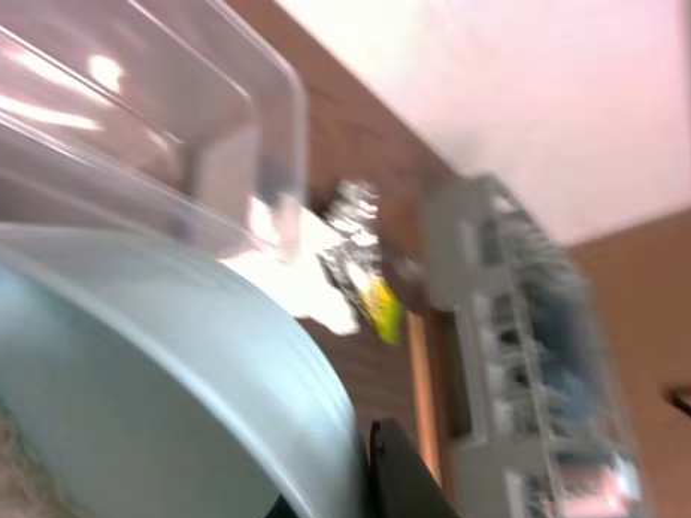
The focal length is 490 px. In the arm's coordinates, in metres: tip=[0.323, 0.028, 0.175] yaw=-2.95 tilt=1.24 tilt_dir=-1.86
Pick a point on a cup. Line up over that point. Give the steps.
Cup: at (105, 390)
Where the gripper would land: (247, 457)
Gap right in the picture ≈ -0.025 m
Gap up in the picture ≈ 0.014 m
Picture right, in the arm's axes = (cos(yaw), sin(yaw)) = (cos(-2.95), sin(-2.95)) = (-0.982, -0.190)
Picture up, in the arm's axes = (-sin(yaw), cos(yaw)) = (0.190, -0.982)
Move = gap right * picture right + gap up * picture up = -0.025 * (-0.982, -0.190) + 0.014 * (0.190, -0.982) = (0.027, -0.009) m
Goal = tip + move = (0.323, 0.028) + (0.027, -0.009) = (0.350, 0.019) m
Distance to move = sqrt(0.027^2 + (-0.009)^2) = 0.028 m
Already lined up (within 0.02 m)? 0.028 >= 0.02, so no
